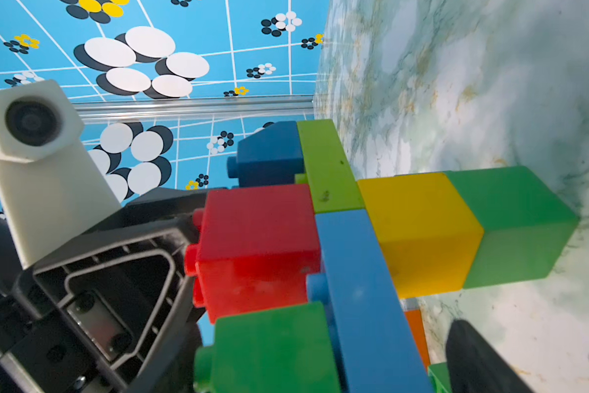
Someone sharing the camera's viewpoint is told to glance toward the lego assembly. With 12 o'clock straight ahead, should they glance nearer 9 o'clock or 3 o'clock?
a) 3 o'clock
b) 9 o'clock
a
If the camera were level and pointing due south, would the lego assembly be toward the east or west?
a) west
b) east
a
